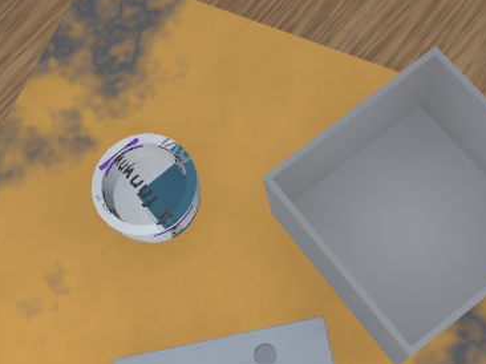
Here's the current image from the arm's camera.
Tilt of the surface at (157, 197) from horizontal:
0 degrees
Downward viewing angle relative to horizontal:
71 degrees
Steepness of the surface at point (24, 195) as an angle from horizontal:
0 degrees
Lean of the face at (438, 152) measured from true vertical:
90 degrees
